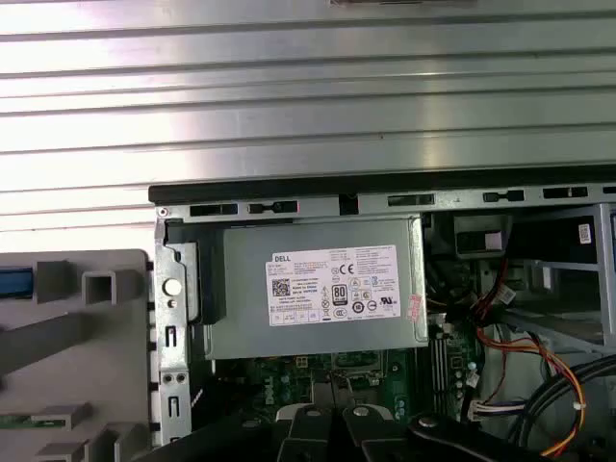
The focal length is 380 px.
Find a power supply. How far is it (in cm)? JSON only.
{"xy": [327, 297], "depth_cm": 22.1}
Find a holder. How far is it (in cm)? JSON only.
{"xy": [59, 318], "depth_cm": 34.1}
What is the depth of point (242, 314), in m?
0.219
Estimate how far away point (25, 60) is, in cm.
37.9
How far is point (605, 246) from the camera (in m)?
0.223
